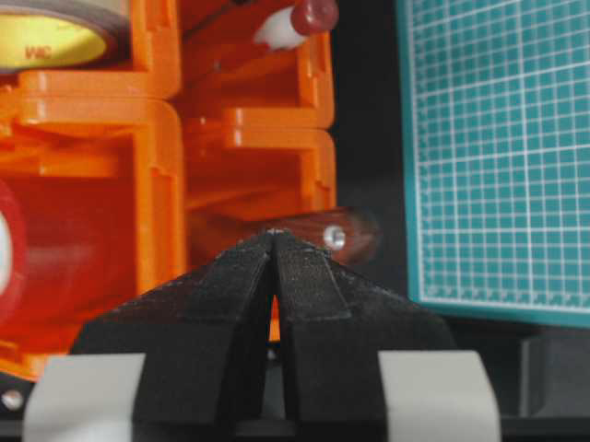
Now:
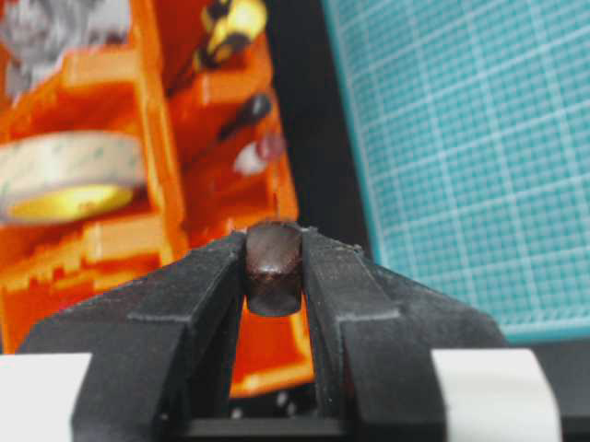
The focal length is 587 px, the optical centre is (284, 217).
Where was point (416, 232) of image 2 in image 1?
[465, 171]
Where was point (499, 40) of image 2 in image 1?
out of view
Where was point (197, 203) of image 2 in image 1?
[193, 88]
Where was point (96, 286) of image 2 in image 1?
[42, 171]
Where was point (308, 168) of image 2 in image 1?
[336, 71]
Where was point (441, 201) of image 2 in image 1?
[507, 136]
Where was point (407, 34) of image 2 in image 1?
out of view
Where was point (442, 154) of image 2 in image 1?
[523, 75]
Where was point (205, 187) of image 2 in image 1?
[207, 67]
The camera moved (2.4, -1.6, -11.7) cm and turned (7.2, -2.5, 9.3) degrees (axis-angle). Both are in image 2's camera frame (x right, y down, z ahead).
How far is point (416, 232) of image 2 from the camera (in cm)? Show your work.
Match in image 1: (465, 171)
Lens distortion: small
With the camera's turn undone = (465, 171) rotated by (-7.2, 2.5, -9.3) degrees = (488, 213)
Shift in x = 488 - 416 = 72 px
Pixels from centre = 488 - 284 = 204 px
Depth = (focal length × move right - pixels from centre × move ahead) / shift = (587 × 2.4 - 204 × (-11.7)) / 72 = (1408.8 - (-2386.8)) / 72 = 3795.6 / 72 = 52.7 cm
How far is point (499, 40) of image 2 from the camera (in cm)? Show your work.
Match in image 1: out of view, so can't triangulate
Depth ≈ 46.6 cm
